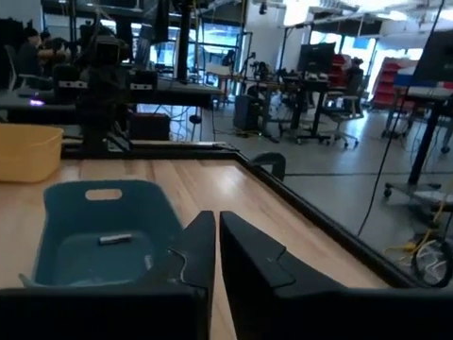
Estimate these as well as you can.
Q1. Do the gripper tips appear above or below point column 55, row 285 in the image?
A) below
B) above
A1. B)

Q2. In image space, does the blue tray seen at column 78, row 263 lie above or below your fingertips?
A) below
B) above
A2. A)

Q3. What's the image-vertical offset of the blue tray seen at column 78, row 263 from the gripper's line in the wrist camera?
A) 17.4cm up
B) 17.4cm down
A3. B)

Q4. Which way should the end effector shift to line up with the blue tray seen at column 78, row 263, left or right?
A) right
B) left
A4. B)

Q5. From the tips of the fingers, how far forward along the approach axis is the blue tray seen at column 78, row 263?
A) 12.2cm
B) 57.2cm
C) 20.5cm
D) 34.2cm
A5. C)

